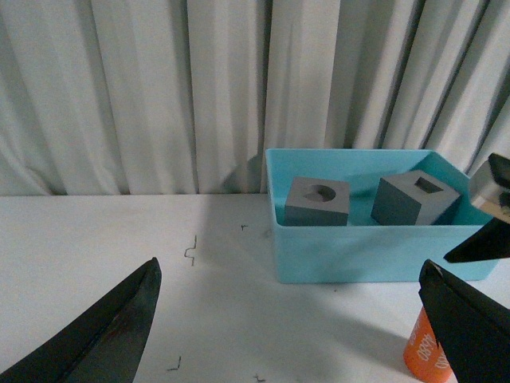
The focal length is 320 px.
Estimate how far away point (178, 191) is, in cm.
63.3
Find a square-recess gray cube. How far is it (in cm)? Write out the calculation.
Pixel: (317, 203)
Endpoints: (286, 201), (348, 201)
Apparent span = 348 − 286 = 62 px
Physical span ≈ 8.6 cm
Distance from the camera = focal length × physical span / apparent span = 320 × 8.6 / 62 = 44.4 cm
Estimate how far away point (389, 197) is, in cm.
51.8
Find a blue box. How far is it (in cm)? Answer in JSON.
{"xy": [358, 251], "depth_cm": 40.0}
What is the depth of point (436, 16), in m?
0.468
